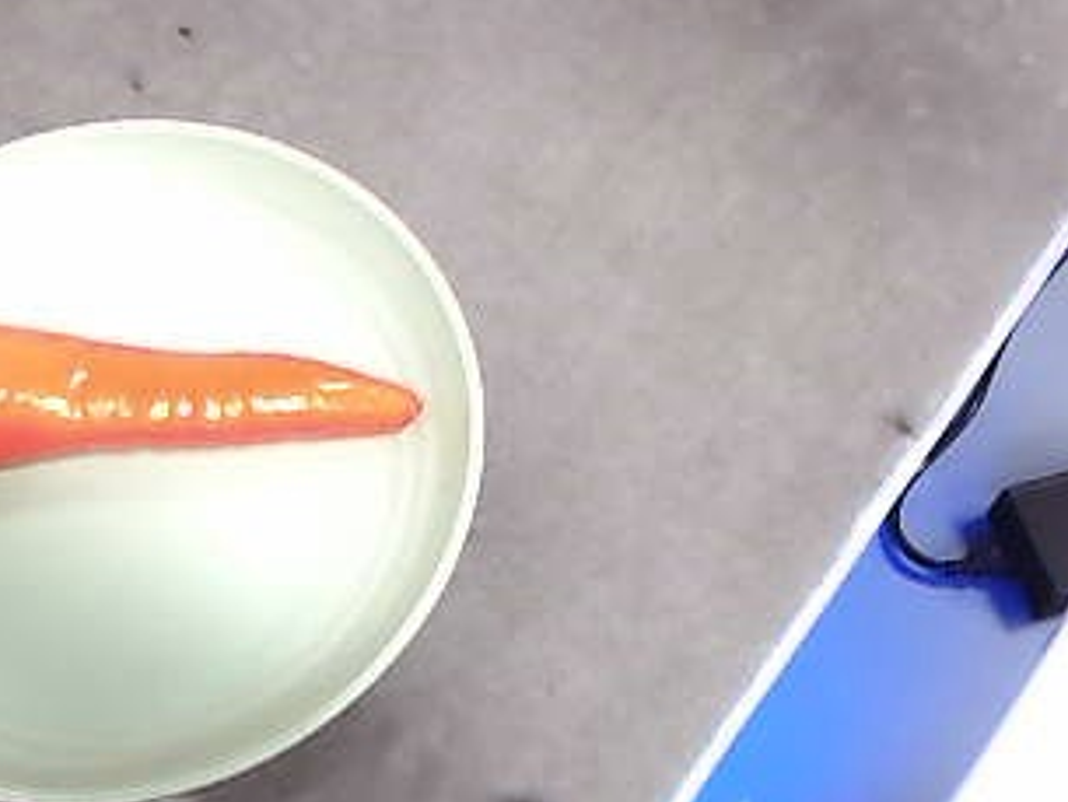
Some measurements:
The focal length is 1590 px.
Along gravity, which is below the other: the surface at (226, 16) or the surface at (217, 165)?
surface at (226, 16)
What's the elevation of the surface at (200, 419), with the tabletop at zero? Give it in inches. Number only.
0.7
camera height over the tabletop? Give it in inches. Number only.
15.6
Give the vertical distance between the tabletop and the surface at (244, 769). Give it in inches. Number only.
0.7
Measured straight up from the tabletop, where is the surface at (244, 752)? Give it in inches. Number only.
0.6
